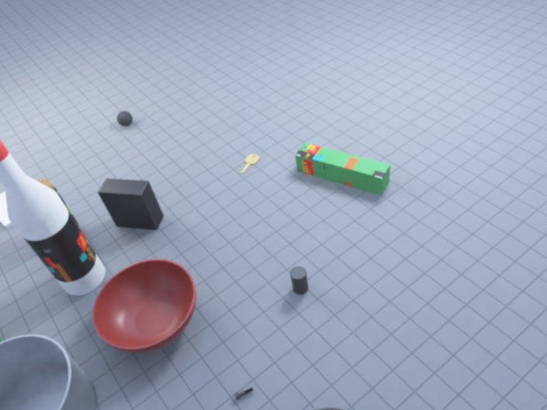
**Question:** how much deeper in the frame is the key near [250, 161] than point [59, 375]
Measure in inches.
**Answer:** approximately 11.2 in

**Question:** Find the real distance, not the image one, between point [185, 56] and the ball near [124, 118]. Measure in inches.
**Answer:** approximately 12.7 in

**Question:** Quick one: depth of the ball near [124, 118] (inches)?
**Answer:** approximately 44.8 in

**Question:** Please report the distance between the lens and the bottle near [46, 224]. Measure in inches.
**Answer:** approximately 28.0 in

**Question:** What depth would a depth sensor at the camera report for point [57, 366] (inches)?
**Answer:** approximately 29.0 in

